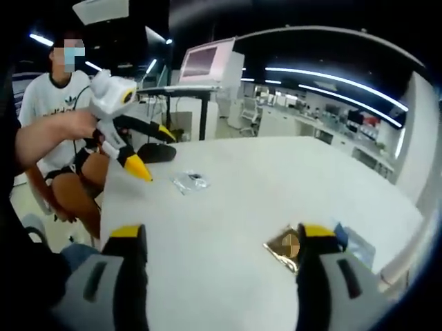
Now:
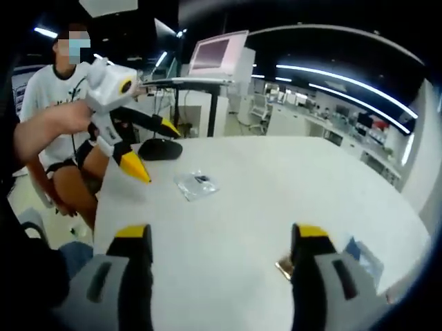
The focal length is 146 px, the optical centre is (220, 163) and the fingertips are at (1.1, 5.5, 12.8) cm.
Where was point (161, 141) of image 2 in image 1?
[156, 145]
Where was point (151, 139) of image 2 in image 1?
[147, 144]
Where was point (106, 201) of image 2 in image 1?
[110, 201]
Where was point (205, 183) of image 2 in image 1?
[197, 180]
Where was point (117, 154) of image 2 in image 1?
[122, 157]
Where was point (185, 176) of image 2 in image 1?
[180, 174]
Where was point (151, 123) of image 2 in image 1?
[148, 129]
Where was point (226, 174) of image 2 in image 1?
[219, 174]
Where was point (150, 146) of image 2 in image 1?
[147, 150]
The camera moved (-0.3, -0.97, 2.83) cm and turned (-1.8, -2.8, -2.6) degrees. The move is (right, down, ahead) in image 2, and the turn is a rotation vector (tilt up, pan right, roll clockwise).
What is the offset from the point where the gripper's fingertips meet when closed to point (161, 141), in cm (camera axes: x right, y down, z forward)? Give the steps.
In image 1: (156, 145)
Lens distortion: small
Without the rotation = (156, 145) rotated by (1.8, 2.8, 2.6) degrees = (165, 138)
Parallax in x = 165 - 161 = 4 px, too small to triangulate
Depth ~ 29.7 cm
Right of the camera ~ -12.8 cm
Down from the camera ~ -5.0 cm
Offset = (right, down, depth) - fingertips = (-12.8, -5.0, 29.7) - (1.1, 5.5, 12.8) = (-13.9, -10.5, 16.9) cm
Would closing now pinch that exact spot? no
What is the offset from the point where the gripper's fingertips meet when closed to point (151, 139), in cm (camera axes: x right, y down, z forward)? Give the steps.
In image 1: (147, 144)
Lens distortion: small
Without the rotation = (147, 144) rotated by (1.8, 2.8, 2.6) degrees = (156, 137)
Parallax in x = 156 - 151 = 5 px, too small to triangulate
Depth ~ 29.2 cm
Right of the camera ~ -15.2 cm
Down from the camera ~ -5.4 cm
Offset = (right, down, depth) - fingertips = (-15.2, -5.4, 29.2) - (1.1, 5.5, 12.8) = (-16.3, -10.9, 16.4) cm
Would closing now pinch that exact spot? no
